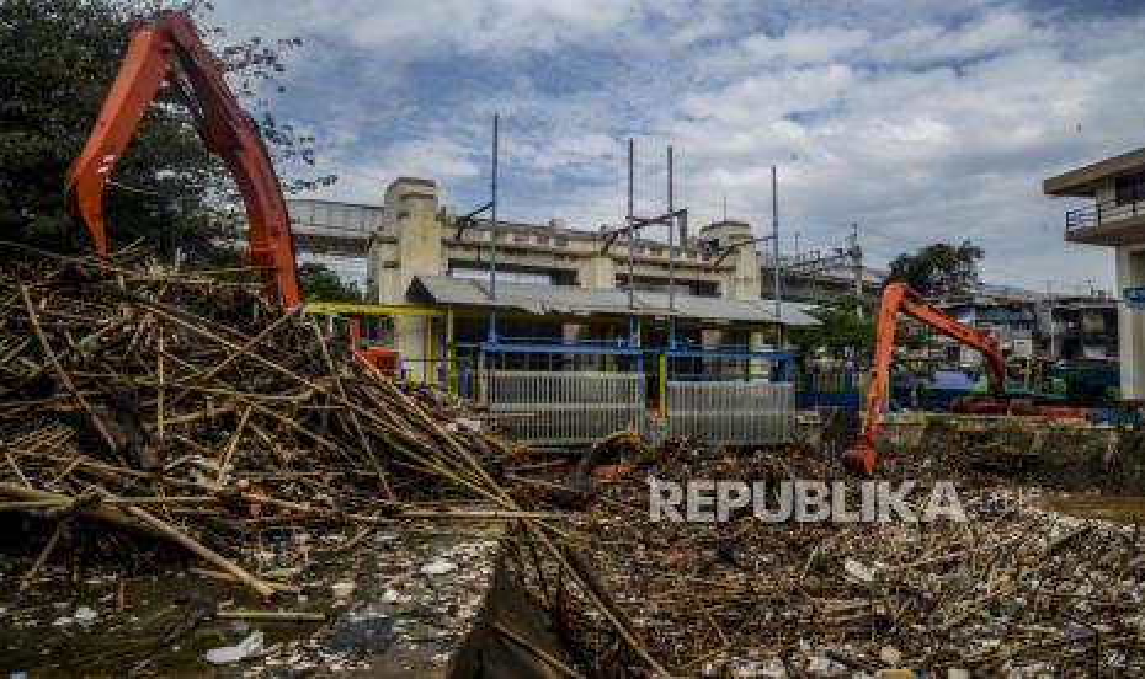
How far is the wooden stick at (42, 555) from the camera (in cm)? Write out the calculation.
Endpoints: (65, 523), (20, 590)
Real span: about 32.0 cm
Span in the image = sqrt((65 - 20)^2 + (590 - 523)^2) = 81 px
Focal length: about 740 px
Distance = focal length * real span / span in the image = 740 * 32.0 / 81 = 292.3 cm
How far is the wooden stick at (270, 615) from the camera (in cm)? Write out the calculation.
Endpoints: (215, 614), (325, 617)
Real span: about 38.3 cm
Span in the image = sqrt((325 - 215)^2 + (617 - 614)^2) = 110 px
Distance = focal length * real span / span in the image = 740 * 38.3 / 110 = 257.7 cm
